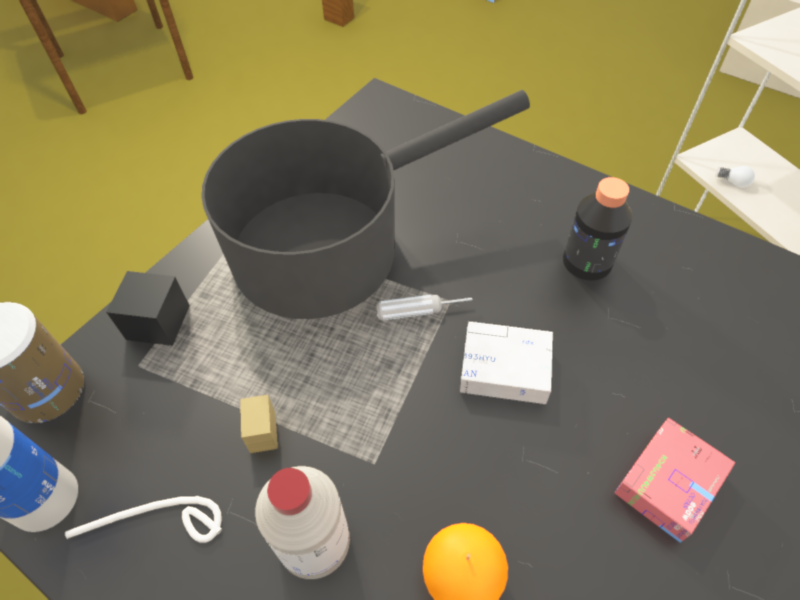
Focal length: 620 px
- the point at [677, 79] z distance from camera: 218 cm
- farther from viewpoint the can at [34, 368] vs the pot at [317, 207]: The pot
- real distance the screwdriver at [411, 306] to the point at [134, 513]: 33 cm
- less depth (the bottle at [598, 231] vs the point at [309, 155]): The bottle at [598, 231]
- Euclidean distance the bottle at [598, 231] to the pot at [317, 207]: 34 cm
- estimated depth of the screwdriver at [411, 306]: 67 cm
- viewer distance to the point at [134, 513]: 56 cm
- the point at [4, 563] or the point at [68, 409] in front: The point at [68, 409]
